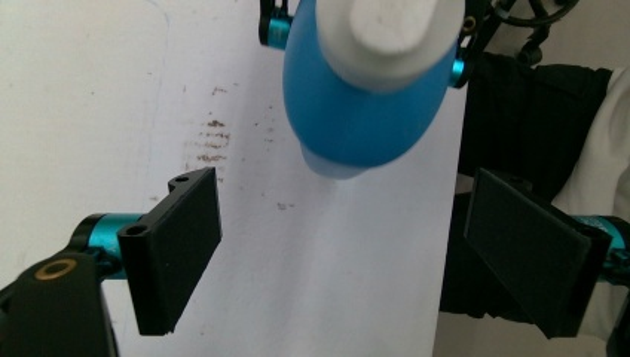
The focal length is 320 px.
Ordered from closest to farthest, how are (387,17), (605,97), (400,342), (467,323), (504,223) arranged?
(387,17)
(504,223)
(400,342)
(605,97)
(467,323)

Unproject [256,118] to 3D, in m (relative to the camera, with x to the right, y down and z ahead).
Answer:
(-0.058, -0.059, 0.317)

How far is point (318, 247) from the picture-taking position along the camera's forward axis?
31.1 cm

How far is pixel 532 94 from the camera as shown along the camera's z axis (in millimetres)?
400

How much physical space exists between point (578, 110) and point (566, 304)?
1.417ft

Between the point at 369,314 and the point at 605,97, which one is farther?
the point at 605,97

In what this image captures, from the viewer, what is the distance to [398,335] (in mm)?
307

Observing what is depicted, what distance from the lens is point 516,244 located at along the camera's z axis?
0.270ft

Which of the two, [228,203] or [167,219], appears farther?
[228,203]

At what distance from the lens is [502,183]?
0.088 m

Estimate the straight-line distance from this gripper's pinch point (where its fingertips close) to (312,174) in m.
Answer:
0.202

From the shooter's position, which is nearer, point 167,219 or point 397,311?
point 167,219

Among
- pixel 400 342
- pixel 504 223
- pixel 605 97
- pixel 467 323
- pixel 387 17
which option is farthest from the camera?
pixel 467 323

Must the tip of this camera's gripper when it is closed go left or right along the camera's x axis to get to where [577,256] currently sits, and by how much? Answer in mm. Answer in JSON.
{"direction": "right", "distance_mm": 43}

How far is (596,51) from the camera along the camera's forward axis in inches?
36.61

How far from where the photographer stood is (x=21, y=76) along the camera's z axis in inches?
12.76

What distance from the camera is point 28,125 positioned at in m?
0.322

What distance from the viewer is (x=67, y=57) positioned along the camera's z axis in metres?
0.324

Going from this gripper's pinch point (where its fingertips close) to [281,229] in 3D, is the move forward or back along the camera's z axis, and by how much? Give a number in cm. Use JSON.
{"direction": "forward", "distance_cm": 20.1}

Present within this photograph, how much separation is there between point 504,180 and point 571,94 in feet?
1.356

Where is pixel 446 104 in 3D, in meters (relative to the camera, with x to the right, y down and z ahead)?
(0.128, -0.072, 0.313)

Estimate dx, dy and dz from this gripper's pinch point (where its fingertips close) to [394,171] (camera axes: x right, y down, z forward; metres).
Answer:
(0.067, -0.008, 0.200)

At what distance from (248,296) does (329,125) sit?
259 mm

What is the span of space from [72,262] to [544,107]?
0.481m

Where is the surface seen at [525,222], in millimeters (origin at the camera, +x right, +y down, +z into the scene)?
(52, 11, 79)

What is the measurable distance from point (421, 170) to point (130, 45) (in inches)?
12.42

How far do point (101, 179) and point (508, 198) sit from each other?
0.352 metres
